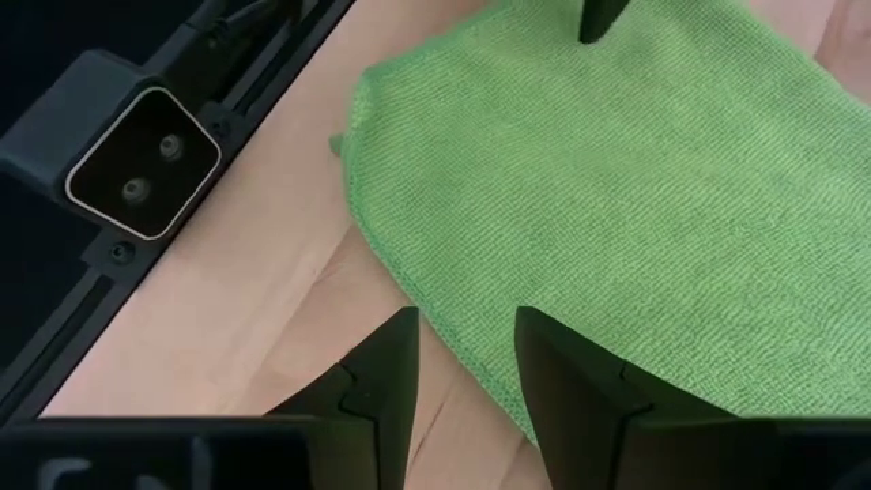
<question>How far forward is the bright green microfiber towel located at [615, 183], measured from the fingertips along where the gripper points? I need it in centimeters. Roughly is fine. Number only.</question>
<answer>8</answer>
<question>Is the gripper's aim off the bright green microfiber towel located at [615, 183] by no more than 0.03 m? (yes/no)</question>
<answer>No</answer>
